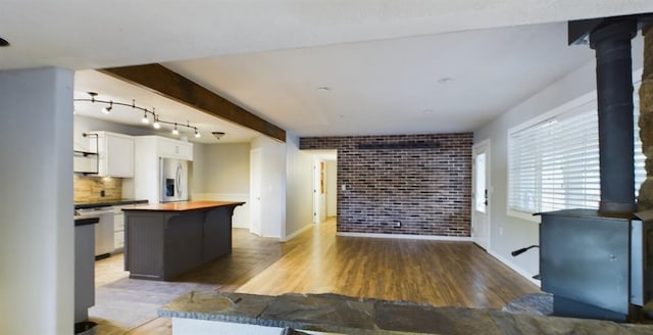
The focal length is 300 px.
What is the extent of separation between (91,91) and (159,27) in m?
2.79

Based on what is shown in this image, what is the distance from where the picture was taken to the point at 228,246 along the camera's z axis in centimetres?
506

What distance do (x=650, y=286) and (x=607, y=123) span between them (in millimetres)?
853

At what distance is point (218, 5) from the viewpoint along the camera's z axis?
3.85ft

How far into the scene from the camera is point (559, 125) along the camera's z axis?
10.5 feet

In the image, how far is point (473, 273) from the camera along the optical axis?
4.06m

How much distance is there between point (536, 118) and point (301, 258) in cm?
372

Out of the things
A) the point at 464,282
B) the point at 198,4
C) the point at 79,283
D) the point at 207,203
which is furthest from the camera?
the point at 207,203

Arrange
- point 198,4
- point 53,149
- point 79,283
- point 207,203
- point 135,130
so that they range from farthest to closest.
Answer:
point 135,130 → point 207,203 → point 79,283 → point 53,149 → point 198,4

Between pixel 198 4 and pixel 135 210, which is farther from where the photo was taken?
pixel 135 210

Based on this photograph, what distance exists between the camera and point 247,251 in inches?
206

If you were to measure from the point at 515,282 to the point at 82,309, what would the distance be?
15.0ft

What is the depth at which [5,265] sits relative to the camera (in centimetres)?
190

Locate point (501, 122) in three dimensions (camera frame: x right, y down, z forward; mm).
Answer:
(2747, -713, 4723)

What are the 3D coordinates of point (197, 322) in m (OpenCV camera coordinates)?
(-0.49, 0.59, 1.14)

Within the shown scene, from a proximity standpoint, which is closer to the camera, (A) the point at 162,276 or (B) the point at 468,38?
(B) the point at 468,38

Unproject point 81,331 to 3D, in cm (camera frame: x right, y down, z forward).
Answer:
(-201, 134, 246)

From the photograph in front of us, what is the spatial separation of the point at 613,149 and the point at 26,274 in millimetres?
3538

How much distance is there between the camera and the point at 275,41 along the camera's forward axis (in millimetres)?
1504

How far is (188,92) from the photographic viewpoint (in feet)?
9.97

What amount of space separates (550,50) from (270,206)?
5303 mm

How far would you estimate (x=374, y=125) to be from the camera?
5.57 metres

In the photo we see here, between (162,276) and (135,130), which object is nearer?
(162,276)
